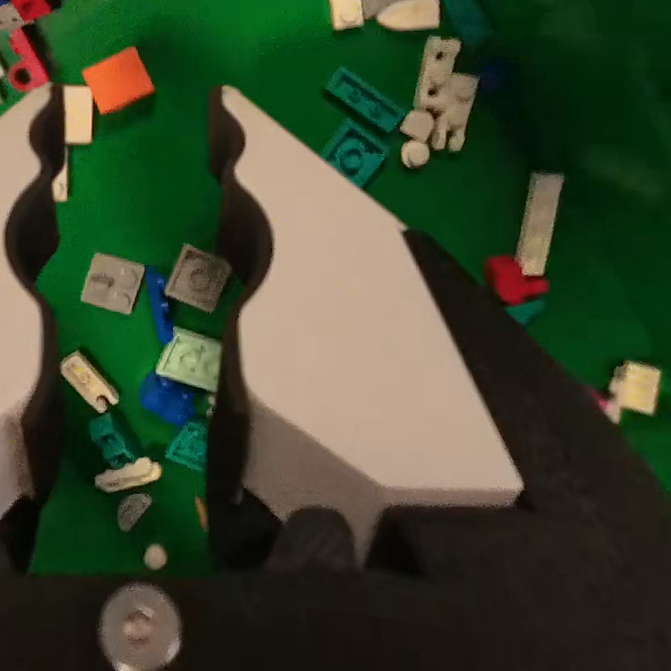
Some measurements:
How do the pale green plate at (188, 359) and the spot at pixel (598, 467) compare, which is closer to the camera? Return JSON. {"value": "spot at pixel (598, 467)"}
Camera-to-spot at pixel (310, 377) range, in cm? Return JSON. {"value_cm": 7.9}
12 cm — is the spot at pixel (407, 55) closer than that to the camera? Return JSON. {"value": false}
Is the gap between the camera and the spot at pixel (2, 88) smaller than 10 cm? Return JSON. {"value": false}
Distance of the spot at pixel (412, 405) from the lens, in cm? Return JSON. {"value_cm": 8.0}
Give me the depth of the spot at pixel (380, 428). Measure in cm. Return JSON. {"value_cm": 7.7}
How far off is the spot at pixel (494, 352) from whoever took this picture, in cm? Return JSON. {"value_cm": 8.8}
Can you estimate how far the spot at pixel (380, 428) is from the pale green plate at (188, 359), in cm? Return JSON. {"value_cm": 15.2}
